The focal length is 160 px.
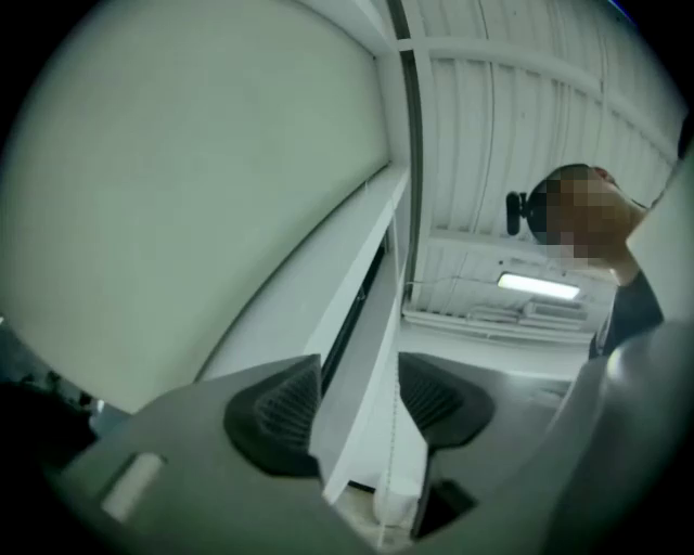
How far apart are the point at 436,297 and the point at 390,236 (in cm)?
133.8

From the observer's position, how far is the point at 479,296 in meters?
1.88

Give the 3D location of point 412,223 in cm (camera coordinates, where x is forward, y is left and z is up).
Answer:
(143.0, -56.1, 47.7)

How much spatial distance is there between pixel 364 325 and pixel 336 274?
81.9 centimetres

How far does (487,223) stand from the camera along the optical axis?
1.25m

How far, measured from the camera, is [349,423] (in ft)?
2.21

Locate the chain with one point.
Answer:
(393, 440)

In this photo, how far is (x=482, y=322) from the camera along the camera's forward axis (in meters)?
1.84

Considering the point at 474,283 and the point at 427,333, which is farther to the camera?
the point at 427,333

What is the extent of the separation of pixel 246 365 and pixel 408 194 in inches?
52.86

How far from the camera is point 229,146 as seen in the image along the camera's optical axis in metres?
0.18

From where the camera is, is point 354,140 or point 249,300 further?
point 354,140

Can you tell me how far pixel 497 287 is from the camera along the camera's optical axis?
1.67 metres

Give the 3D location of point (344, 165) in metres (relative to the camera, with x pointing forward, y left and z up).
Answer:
(0.504, 0.028, 0.382)

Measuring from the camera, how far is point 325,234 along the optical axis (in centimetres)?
44.5

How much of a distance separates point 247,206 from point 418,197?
1334 millimetres

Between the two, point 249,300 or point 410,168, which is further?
point 410,168

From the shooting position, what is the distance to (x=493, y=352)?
1854mm
